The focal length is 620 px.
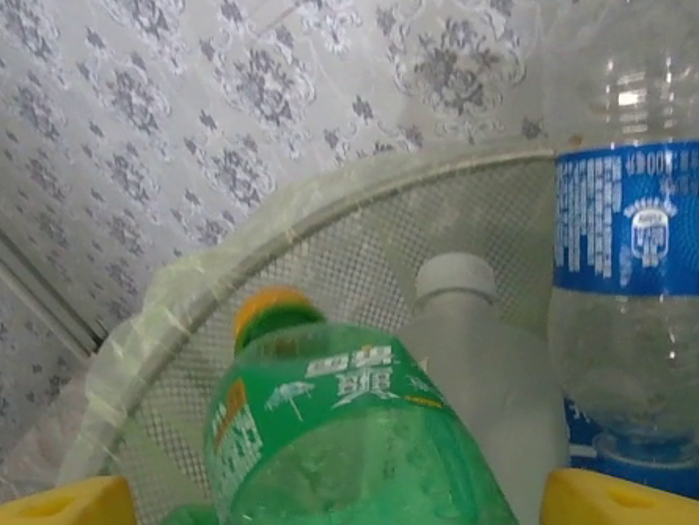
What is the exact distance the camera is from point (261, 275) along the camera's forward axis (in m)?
0.251

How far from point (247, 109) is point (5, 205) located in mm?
384

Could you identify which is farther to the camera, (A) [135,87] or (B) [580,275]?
(A) [135,87]

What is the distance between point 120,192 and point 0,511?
46.2 centimetres

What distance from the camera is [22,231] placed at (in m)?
0.649

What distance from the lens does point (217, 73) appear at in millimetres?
362

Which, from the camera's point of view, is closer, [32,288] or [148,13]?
[148,13]

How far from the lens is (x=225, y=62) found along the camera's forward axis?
352mm

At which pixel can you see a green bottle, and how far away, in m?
(362,491), 0.116 m

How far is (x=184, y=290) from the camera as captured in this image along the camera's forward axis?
0.783 feet

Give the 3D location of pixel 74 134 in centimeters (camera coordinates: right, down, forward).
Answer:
(-21.5, -10.0, 47.3)

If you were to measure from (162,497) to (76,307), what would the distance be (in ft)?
1.887

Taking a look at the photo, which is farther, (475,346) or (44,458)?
(44,458)

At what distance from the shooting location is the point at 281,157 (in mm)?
391

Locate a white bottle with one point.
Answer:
(479, 365)

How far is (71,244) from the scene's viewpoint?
619 millimetres

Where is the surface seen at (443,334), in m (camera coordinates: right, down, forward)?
(0.033, 0.025, 0.219)

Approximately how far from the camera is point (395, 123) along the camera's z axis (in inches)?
13.11

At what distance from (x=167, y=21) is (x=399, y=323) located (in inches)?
8.63

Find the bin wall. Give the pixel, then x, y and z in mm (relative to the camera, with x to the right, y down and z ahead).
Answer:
(330, 247), at (-8, -6, 261)

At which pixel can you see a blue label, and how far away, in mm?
(655,286), 167 mm
